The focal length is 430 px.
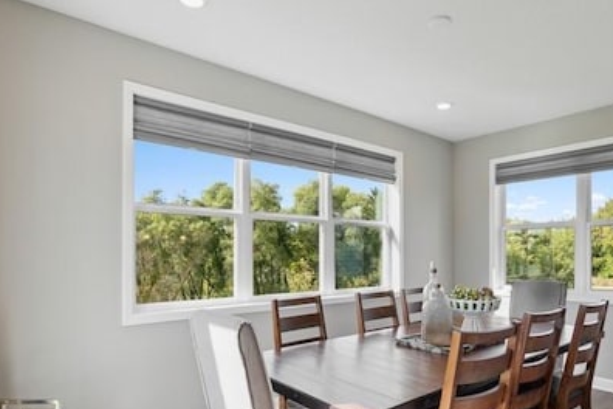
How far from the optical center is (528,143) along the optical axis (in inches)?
174

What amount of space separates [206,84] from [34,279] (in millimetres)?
1660

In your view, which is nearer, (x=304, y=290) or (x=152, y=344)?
(x=152, y=344)

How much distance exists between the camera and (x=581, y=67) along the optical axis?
313 cm

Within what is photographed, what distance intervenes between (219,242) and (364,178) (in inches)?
63.6

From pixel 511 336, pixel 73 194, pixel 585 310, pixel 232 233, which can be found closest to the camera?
pixel 511 336

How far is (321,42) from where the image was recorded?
2.93 m

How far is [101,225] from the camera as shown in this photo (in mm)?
2688

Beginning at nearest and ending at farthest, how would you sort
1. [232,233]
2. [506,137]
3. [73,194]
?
[73,194] → [232,233] → [506,137]

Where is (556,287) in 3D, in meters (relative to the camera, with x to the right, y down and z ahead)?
(1.90, 0.63, 3.10)

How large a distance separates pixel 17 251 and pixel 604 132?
4560 millimetres

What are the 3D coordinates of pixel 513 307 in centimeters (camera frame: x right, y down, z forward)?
(167, 83, 332)

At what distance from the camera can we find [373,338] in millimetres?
2552

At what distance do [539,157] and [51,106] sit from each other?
412cm

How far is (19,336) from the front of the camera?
236cm

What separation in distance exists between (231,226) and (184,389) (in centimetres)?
120

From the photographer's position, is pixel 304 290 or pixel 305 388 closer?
pixel 305 388

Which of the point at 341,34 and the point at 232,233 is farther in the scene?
the point at 232,233

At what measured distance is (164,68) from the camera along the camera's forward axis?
3.05 metres

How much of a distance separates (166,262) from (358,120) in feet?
7.32

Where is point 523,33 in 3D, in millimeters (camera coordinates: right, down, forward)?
(1335, -1030, 2693)

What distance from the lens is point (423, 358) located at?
2024 mm

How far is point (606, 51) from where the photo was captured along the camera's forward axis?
289cm
